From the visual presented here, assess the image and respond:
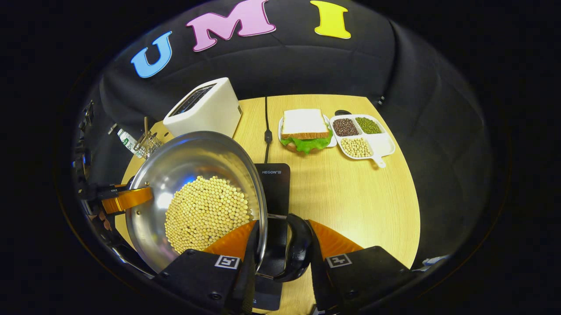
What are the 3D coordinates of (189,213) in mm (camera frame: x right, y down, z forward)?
(-153, 100, 186)

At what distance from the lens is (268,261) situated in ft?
0.526

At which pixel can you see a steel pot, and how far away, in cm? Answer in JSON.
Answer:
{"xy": [188, 162], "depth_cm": 21.7}

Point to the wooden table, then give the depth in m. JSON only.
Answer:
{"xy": [350, 197], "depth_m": 0.238}

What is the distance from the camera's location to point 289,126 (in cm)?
31.8

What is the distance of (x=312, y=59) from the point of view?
443 millimetres

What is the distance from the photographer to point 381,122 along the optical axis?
13.24 inches

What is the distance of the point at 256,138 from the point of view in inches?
14.90

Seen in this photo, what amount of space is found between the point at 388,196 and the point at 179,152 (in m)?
0.411

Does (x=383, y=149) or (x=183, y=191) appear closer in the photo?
(x=183, y=191)

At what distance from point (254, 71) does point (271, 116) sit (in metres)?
0.313

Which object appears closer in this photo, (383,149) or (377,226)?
(377,226)

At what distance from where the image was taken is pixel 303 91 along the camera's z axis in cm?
60.1

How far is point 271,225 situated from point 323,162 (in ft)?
0.597

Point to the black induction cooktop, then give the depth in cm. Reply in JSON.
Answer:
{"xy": [275, 183], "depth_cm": 23.4}

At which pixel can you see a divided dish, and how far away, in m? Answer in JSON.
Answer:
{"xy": [362, 135], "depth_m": 0.295}

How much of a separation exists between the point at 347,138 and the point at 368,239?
25.6 cm

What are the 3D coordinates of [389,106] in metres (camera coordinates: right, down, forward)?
(0.622, -0.355, 0.566)

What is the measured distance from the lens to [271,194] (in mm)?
222

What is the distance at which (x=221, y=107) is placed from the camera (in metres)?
0.325

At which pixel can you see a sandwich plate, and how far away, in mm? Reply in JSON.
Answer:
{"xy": [306, 129], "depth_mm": 296}

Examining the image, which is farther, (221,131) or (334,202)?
(221,131)

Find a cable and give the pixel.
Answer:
(268, 138)
